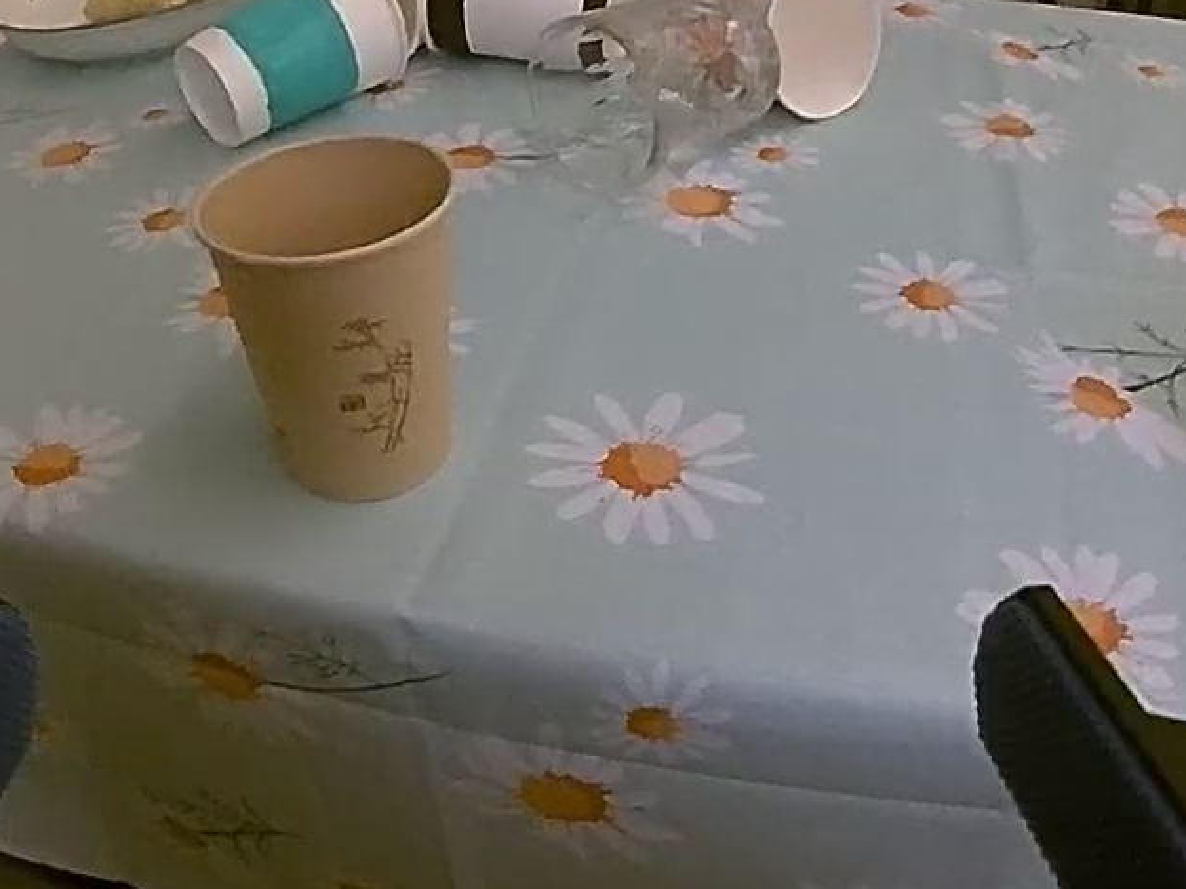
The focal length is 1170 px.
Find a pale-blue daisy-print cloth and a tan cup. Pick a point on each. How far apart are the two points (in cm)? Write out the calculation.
Pale-blue daisy-print cloth: at (612, 726), depth ~ 28.5 cm
Tan cup: at (370, 381), depth ~ 30.6 cm
Offset in the image plane ~ 10.8 cm
Depth offset = 30.6 - 28.5 = 2.1 cm
Distance = sqrt(offset in the image plane**2 + depth offset**2) = sqrt(10.8**2 + 2.1**2) = 11.0 cm
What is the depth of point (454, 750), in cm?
31.2
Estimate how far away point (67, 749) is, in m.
0.399
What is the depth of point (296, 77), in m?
0.519
